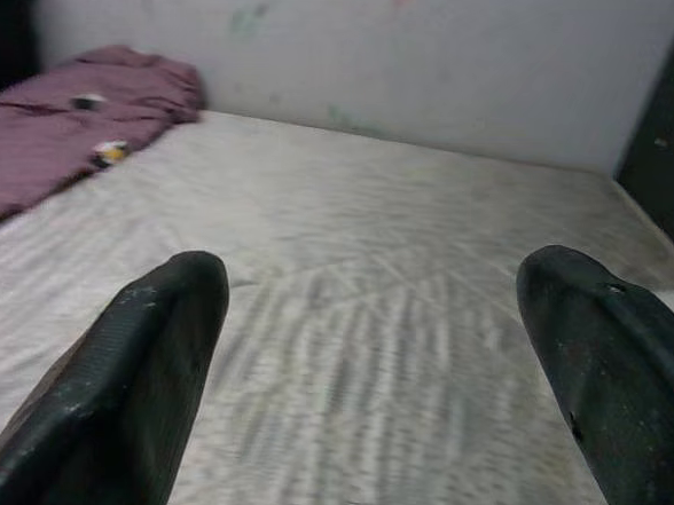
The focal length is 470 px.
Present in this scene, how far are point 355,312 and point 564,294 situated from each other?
0.619 meters

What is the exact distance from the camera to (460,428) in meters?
0.540

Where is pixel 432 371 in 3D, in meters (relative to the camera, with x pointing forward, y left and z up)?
(0.611, -0.125, -0.157)

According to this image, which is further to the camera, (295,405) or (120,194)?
(120,194)

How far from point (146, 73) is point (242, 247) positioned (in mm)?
818

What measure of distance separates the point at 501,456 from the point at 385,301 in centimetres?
27.9

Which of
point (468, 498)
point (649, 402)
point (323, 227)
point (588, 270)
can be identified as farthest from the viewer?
point (323, 227)

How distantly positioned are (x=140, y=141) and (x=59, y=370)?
118.9 centimetres

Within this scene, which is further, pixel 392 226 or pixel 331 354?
pixel 392 226

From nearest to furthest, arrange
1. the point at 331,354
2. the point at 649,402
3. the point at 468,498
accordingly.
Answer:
1. the point at 649,402
2. the point at 468,498
3. the point at 331,354

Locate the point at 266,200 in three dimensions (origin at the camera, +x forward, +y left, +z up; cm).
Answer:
(95.9, 14.5, 10.6)

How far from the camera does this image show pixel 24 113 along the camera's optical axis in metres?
1.147

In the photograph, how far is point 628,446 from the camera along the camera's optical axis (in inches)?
2.61

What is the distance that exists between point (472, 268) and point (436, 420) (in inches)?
13.97

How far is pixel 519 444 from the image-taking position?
1.740 ft

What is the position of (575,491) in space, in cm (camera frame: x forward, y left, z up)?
(49.1, -25.4, -25.5)

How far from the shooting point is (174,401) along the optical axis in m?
0.075

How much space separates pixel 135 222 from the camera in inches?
33.17

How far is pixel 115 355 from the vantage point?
63mm

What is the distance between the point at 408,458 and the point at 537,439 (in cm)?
16.3

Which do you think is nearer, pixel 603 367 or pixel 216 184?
pixel 603 367

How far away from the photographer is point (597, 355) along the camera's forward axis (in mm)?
73

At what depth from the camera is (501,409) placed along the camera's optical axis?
1.871ft
